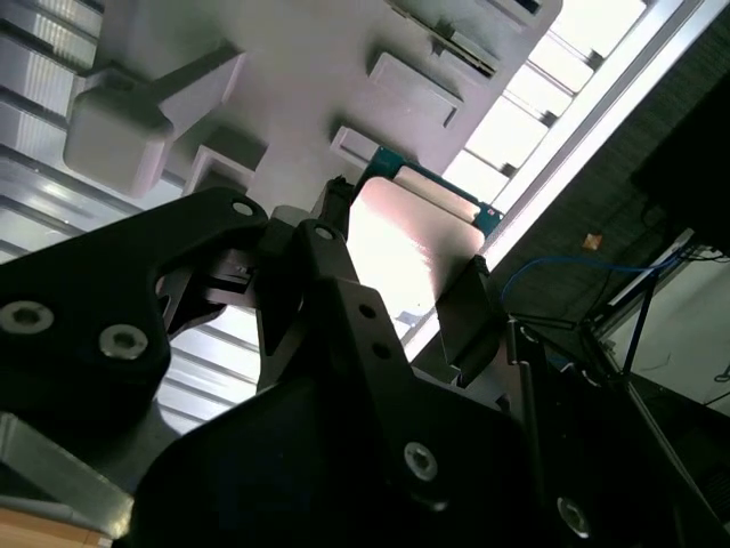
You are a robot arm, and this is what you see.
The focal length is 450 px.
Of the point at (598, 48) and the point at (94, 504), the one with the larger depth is the point at (598, 48).
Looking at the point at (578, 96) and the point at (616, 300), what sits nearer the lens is the point at (578, 96).
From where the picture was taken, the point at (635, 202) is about 1.172 meters away.
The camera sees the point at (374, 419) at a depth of 0.067 meters.
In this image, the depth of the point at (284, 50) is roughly 0.256 meters.
